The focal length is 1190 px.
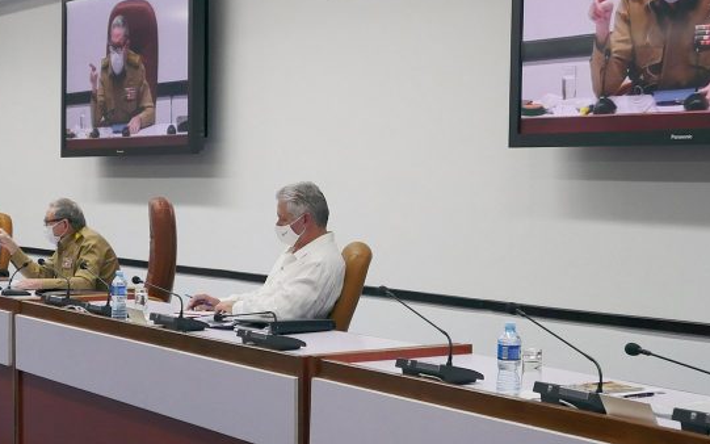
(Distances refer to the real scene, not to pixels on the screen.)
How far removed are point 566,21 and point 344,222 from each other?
1.88m

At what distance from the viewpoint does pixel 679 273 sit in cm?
445

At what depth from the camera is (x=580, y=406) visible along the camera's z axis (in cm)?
236

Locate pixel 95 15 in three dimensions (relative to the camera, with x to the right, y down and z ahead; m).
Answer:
(-1.66, -1.32, 7.70)

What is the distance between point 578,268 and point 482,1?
1.28 meters

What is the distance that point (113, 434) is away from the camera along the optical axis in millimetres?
3786

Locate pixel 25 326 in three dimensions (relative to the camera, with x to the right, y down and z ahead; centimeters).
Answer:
(-118, 37, 427)

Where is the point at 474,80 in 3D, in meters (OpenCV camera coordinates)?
(0.53, -0.63, 5.30)

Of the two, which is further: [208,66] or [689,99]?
[208,66]

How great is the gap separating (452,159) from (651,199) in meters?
1.14

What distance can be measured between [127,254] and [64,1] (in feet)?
5.68

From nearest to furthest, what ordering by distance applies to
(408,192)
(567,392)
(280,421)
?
1. (567,392)
2. (280,421)
3. (408,192)

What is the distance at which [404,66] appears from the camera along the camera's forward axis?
5.69 meters

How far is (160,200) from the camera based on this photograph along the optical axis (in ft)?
16.8

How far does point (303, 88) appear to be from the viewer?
6337mm

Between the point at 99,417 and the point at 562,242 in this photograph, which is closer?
the point at 99,417

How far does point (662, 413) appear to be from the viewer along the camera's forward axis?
7.99ft

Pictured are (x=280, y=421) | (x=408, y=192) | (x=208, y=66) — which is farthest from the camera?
(x=208, y=66)

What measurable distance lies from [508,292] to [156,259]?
1.52m

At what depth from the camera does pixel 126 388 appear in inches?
144

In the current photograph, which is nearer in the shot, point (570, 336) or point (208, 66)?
point (570, 336)

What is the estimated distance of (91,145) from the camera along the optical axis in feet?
25.4

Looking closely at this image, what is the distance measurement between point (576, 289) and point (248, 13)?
9.20 feet
